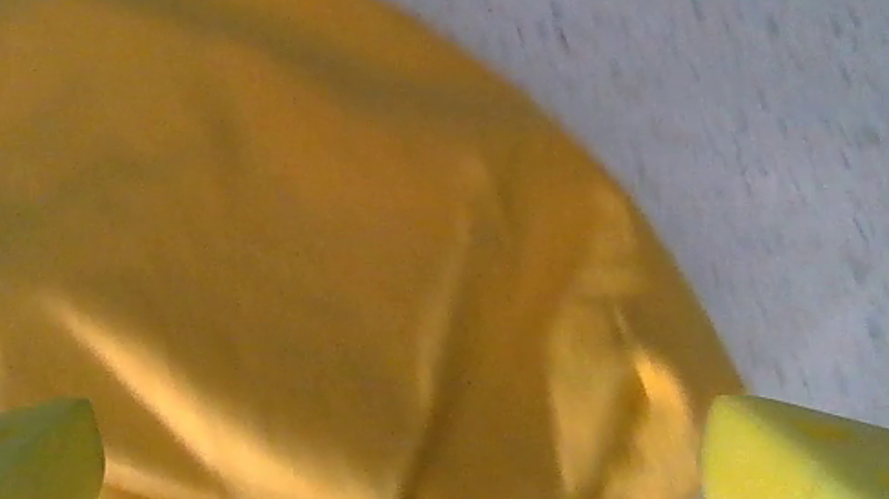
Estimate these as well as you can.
Query: Q: how far are the fingertips from the yellow cloth seen at <144, 170> (centimetres)?
Result: 13.2
